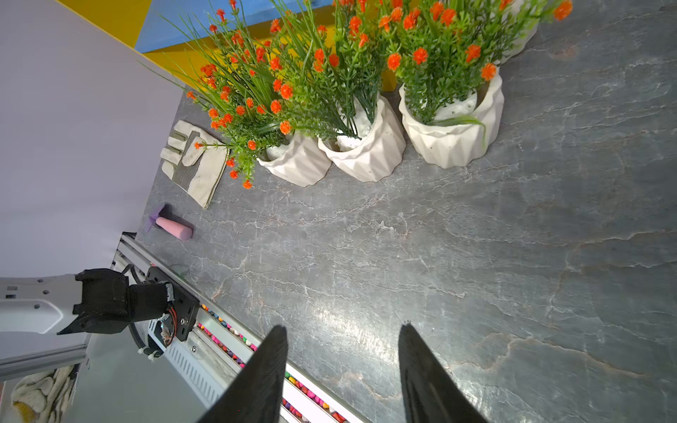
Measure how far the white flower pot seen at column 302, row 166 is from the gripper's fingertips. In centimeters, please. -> The gap between the jaw tips and the white flower pot seen at column 302, row 166 is about 24.1 centimeters.
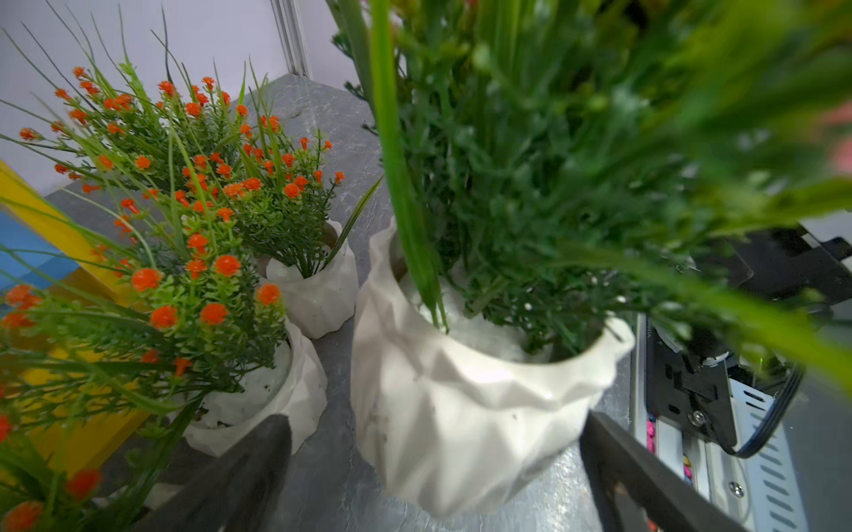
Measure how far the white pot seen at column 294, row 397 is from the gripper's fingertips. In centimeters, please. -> The gap between the jaw tips and the white pot seen at column 294, row 397 is about 14.8 centimeters.
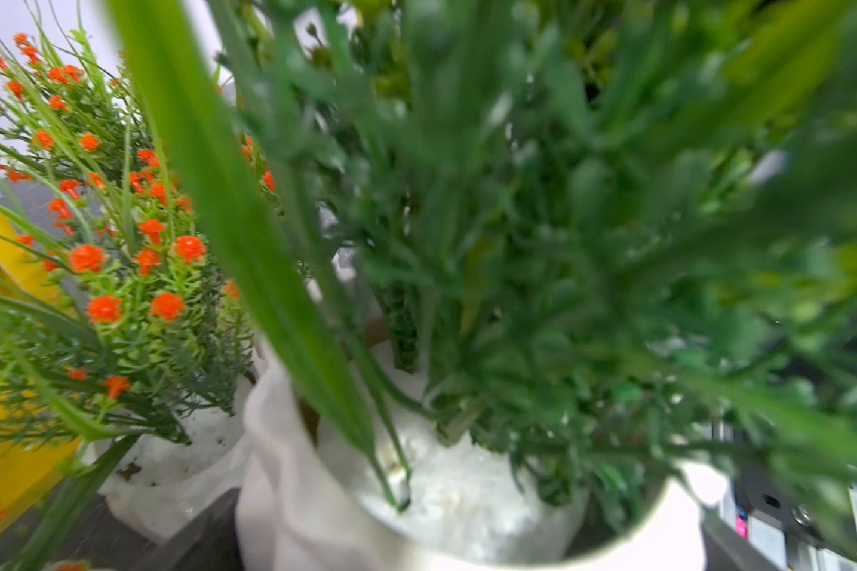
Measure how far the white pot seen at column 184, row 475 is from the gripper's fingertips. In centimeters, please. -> The gap between the jaw tips and the white pot seen at column 184, row 475 is about 15.4 centimeters.
